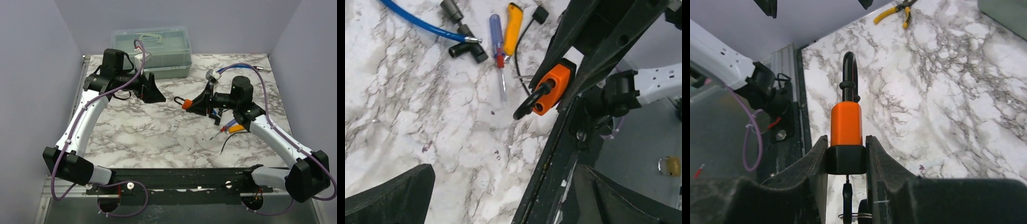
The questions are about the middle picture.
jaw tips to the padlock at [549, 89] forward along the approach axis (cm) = 8.0
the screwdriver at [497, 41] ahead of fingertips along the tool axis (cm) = 41.0
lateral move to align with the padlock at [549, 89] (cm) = right: 3.5
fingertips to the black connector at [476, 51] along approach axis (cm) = 35.9
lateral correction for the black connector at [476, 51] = left
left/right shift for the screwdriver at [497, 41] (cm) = left: 3.0
